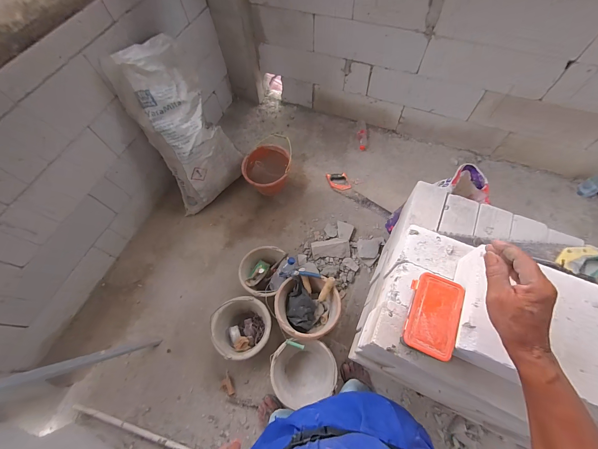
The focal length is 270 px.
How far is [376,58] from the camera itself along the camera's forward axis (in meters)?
1.440

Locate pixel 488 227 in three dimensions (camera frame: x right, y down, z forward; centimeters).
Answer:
(60.3, 1.0, 84.5)

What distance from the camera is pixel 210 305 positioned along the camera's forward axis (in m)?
1.431

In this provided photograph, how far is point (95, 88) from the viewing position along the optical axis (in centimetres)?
107.5

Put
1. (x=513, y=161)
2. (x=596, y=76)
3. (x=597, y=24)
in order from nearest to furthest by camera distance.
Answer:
1. (x=597, y=24)
2. (x=596, y=76)
3. (x=513, y=161)

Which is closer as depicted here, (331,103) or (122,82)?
(122,82)

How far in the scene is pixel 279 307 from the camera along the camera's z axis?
1.148 meters

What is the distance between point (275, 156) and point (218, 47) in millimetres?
769

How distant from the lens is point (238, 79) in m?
1.792

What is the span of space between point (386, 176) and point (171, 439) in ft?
5.673

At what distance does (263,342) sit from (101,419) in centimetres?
76.6

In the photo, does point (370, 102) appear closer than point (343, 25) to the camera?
No

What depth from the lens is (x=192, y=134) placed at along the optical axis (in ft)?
4.122

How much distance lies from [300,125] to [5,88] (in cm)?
142.5

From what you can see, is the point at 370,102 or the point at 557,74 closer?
the point at 557,74

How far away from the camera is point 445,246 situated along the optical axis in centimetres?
61.2

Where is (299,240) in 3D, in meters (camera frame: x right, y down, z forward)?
(0.003, 0.095, 1.537)

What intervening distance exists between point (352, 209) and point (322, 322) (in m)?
0.665

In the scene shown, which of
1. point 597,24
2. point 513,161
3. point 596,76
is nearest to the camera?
point 597,24

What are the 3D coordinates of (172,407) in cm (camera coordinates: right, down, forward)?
(-57.2, 82.5, 119.8)

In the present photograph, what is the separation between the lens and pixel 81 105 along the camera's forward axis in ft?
3.478

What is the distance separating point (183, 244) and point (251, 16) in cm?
131.5

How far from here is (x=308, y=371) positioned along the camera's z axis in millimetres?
1161
